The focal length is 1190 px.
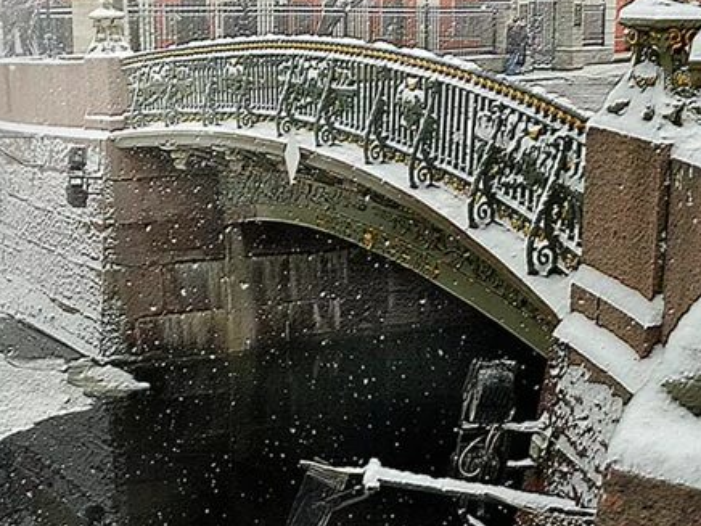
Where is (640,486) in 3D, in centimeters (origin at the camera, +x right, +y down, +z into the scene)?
(61, 47, 256)

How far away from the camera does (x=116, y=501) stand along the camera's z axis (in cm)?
1348

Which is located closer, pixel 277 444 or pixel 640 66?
pixel 640 66

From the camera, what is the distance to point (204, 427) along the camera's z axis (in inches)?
619

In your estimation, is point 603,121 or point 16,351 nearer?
point 603,121

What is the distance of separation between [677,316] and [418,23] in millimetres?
20482

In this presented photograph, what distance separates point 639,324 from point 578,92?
1209 cm

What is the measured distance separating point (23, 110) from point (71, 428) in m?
6.97

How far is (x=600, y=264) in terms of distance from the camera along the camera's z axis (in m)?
6.46

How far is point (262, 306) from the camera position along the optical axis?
714 inches

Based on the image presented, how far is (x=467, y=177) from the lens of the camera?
9.13m

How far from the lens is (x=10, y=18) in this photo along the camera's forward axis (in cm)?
3001

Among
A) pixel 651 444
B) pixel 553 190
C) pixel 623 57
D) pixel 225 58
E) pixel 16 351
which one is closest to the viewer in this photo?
pixel 651 444

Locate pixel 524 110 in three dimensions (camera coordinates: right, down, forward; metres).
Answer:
(1.13, -0.99, 7.86)

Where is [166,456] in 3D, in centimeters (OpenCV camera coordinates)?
(-231, 242, 1476)

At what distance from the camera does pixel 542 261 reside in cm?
768

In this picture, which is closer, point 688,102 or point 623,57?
point 688,102

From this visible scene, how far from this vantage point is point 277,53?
13.1 m

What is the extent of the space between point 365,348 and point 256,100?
5757 mm

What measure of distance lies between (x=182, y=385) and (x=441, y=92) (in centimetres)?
868

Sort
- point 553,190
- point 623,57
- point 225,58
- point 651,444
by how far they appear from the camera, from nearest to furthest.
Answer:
1. point 651,444
2. point 553,190
3. point 225,58
4. point 623,57

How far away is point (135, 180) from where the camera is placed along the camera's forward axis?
1728 cm

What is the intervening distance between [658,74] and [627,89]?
0.56 ft
